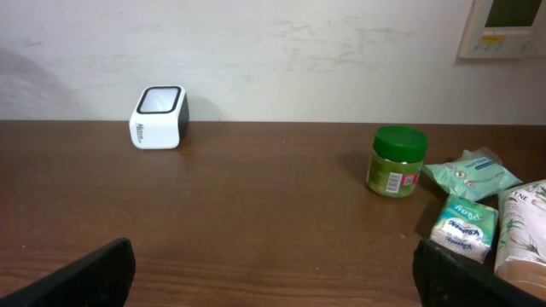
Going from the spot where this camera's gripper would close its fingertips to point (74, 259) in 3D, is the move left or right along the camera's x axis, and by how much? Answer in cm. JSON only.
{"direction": "left", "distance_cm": 21.9}

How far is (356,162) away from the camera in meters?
0.474

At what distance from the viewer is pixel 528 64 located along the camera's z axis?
0.541m

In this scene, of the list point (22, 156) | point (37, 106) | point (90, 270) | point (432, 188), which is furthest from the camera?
point (37, 106)

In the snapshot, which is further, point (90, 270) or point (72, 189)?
point (72, 189)

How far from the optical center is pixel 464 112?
597 millimetres

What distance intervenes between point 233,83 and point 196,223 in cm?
34.6

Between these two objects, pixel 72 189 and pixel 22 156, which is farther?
pixel 22 156

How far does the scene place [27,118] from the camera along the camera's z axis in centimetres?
67.3

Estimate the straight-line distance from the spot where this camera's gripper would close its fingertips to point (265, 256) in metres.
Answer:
0.227

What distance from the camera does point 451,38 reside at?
528 millimetres

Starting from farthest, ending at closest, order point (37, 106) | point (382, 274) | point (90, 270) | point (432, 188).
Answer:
1. point (37, 106)
2. point (432, 188)
3. point (382, 274)
4. point (90, 270)

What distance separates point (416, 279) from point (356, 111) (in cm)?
55.5

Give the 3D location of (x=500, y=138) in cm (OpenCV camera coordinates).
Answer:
(45.7, -2.8, 54.4)

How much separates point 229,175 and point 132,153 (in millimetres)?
205

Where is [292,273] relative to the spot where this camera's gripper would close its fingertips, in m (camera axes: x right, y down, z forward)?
(0.023, 0.091, 0.192)

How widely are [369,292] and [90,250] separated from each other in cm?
31.1

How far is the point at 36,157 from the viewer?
1.681 feet

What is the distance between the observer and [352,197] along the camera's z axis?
15.46 inches

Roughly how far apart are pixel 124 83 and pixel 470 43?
71.3cm

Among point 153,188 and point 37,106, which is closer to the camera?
point 153,188

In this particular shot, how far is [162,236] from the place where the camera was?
0.335 meters

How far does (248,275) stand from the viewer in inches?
11.26

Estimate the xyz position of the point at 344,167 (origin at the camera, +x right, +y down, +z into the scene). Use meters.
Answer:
(0.123, 0.025, 0.461)

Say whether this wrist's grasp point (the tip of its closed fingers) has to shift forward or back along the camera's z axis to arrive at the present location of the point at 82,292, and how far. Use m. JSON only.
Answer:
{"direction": "back", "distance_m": 0.024}

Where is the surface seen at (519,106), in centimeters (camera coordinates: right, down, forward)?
(52.9, -9.8, 58.2)

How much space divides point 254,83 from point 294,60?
0.318 ft
